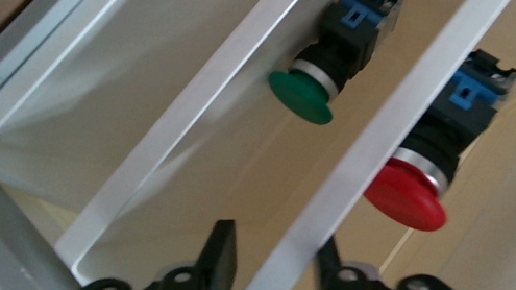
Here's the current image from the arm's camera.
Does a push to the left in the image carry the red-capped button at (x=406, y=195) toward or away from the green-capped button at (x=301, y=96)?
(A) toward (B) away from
(A) toward
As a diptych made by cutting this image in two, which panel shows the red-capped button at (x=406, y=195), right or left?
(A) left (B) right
(B) right
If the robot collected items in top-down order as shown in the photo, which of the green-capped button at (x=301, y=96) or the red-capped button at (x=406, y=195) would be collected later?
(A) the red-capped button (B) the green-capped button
(A) the red-capped button
